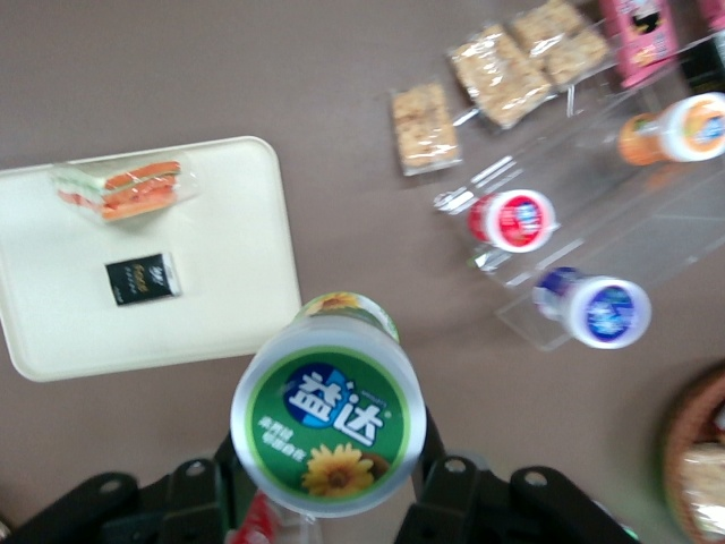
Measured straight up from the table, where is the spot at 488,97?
It's 3.5 centimeters up.
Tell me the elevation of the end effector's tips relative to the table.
I'd estimate 40.4 centimeters.
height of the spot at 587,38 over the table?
It's 4.9 centimeters up.
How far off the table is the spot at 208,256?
It's 0.0 centimeters up.
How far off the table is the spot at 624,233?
It's 0.0 centimeters up.
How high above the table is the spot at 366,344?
It's 43.4 centimeters up.
